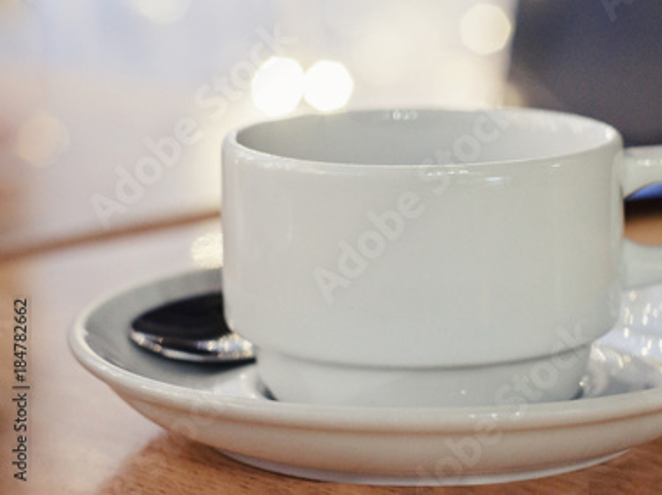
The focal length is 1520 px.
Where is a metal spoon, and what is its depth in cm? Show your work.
Position in the image: (192, 332)
Endpoints: (132, 322), (251, 344)
Size in pixels = sqrt((251 - 132)^2 + (344 - 322)^2) = 121 px
True size: about 3.2 cm
Distance = focal length * true size / size in pixels = 1520 * 3.2 / 121 = 40.2 cm
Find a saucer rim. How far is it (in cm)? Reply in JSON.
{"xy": [417, 416], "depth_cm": 29.7}
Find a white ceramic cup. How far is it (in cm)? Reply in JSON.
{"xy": [441, 250], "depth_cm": 32.2}
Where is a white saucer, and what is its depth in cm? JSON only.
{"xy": [450, 444], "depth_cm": 30.1}
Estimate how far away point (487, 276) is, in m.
0.324
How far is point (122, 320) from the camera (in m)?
0.393
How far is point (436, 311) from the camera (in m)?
0.322
